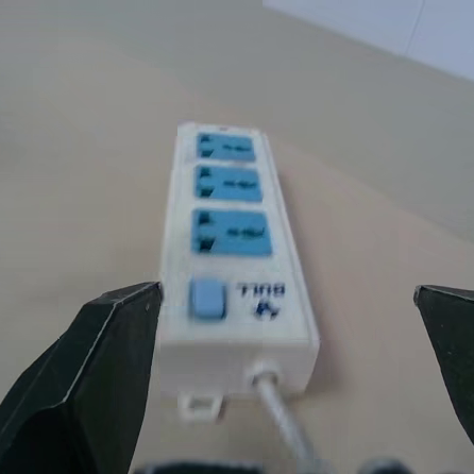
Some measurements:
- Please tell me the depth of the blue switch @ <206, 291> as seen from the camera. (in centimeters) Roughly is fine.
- 17 centimeters from the camera.
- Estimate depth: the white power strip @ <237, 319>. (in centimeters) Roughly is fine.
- About 16 centimeters from the camera.
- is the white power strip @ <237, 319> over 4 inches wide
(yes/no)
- no
